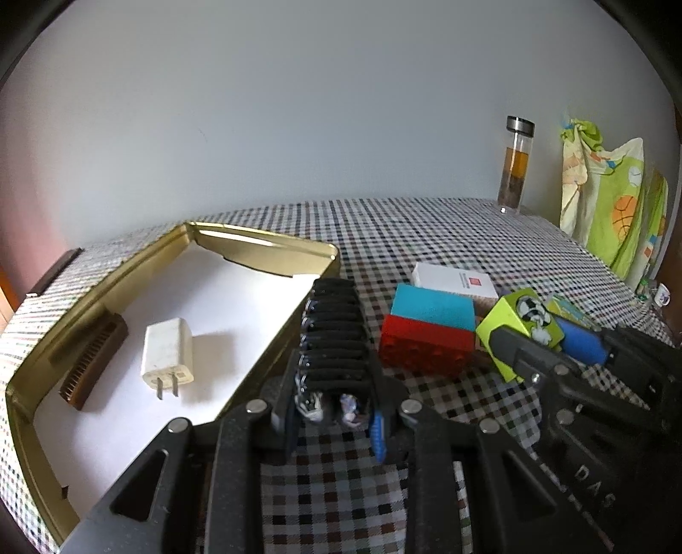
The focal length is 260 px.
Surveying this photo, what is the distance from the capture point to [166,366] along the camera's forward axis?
13.4cm

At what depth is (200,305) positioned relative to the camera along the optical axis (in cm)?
20.8

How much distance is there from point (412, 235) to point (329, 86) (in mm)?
274

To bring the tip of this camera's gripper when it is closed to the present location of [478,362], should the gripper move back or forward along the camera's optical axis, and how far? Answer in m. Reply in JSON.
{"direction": "forward", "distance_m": 0.031}

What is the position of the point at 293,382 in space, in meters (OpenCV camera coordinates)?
(-0.014, 0.032, 0.086)

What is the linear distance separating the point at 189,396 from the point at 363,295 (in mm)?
163

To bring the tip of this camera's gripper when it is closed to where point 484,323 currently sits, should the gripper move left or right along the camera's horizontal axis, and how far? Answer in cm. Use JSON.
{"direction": "right", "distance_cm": 8.0}

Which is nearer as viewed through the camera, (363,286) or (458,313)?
(458,313)

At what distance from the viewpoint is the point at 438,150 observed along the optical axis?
40.7 centimetres

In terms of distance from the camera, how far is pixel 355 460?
11.8 centimetres

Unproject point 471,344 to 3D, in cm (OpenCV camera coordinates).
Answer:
(8.6, 3.4, 14.4)

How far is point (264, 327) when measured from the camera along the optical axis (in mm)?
190

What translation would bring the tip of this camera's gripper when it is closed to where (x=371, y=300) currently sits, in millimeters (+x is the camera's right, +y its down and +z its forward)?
(33, -26, 93)

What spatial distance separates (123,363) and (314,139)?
1.314 ft

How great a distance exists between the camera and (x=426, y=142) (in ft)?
1.30

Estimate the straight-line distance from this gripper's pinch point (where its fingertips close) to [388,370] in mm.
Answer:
54

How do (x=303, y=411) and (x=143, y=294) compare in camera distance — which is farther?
(x=143, y=294)

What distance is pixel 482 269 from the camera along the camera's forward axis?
0.27 m

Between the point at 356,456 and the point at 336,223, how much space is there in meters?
0.30

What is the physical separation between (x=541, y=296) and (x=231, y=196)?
483mm

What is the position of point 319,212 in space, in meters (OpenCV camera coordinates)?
(-0.021, -0.119, 0.389)

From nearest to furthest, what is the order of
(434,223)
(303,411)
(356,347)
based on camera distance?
(303,411) < (356,347) < (434,223)

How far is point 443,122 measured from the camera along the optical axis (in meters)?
0.37

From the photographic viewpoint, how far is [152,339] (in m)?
0.15

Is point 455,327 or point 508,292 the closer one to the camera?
point 455,327

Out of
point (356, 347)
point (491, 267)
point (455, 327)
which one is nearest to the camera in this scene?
point (356, 347)

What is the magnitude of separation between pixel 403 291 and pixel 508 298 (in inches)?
3.35
